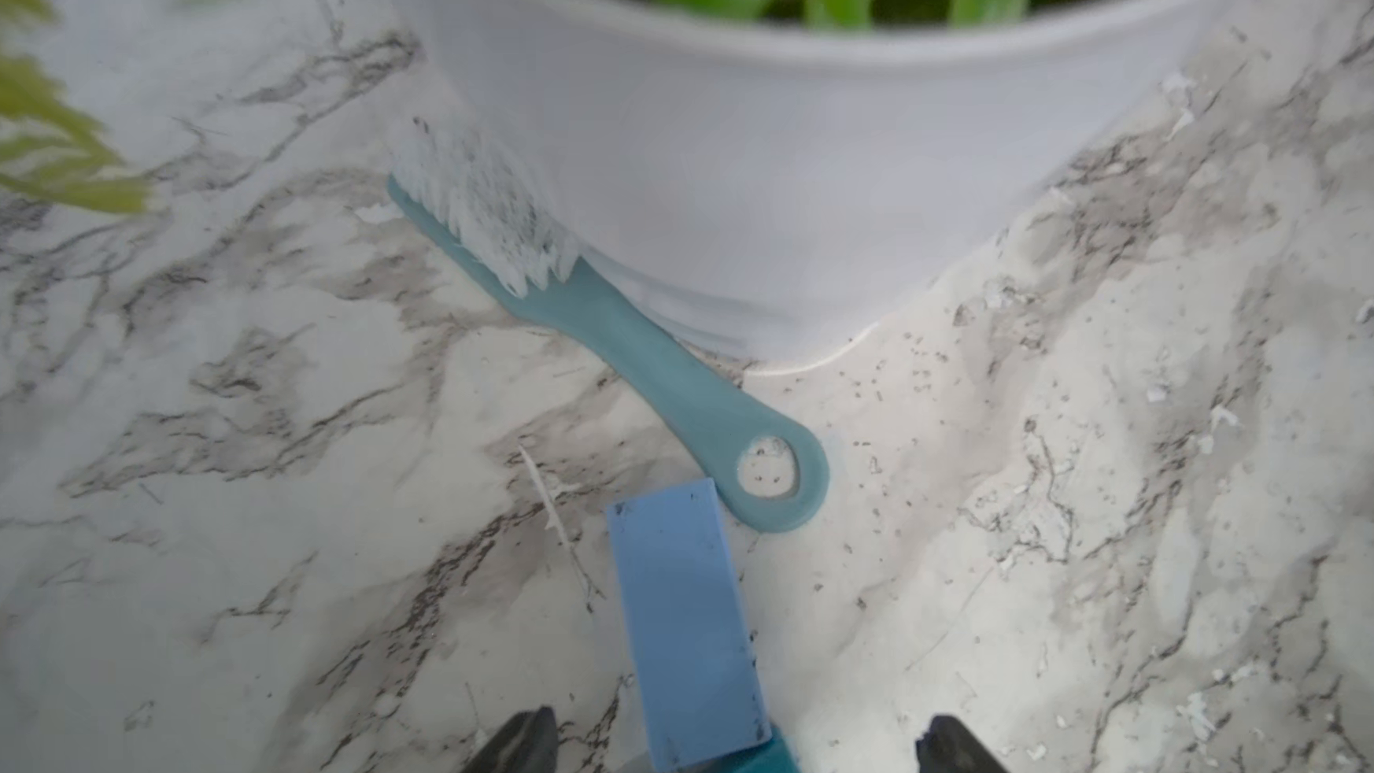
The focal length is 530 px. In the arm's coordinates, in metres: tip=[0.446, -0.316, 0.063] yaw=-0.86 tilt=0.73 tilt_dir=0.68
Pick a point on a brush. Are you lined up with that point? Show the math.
Brush: pixel (644, 346)
Going straight down, the gripper lands at: (724, 699)
Offset right in the image ≈ -0.023 m
Offset up in the image ≈ 0.087 m
Image right, in the arm's axes = (cos(yaw), sin(yaw)) = (cos(-0.86), sin(-0.86)) = (0.652, -0.758)
Image up, in the arm's axes = (-sin(yaw), cos(yaw)) = (0.758, 0.652)
Move = offset right × image right + offset up × image up = -0.023 × (0.652, -0.758) + 0.087 × (0.758, 0.652) = (0.051, 0.074) m
Goal = tip + move = (0.446, -0.316) + (0.051, 0.074) = (0.497, -0.242) m
Length of the move = √(0.051² + 0.074²) = 0.090 m
Lined up (within 0.02 m)? 0.090 ≥ 0.02, so no
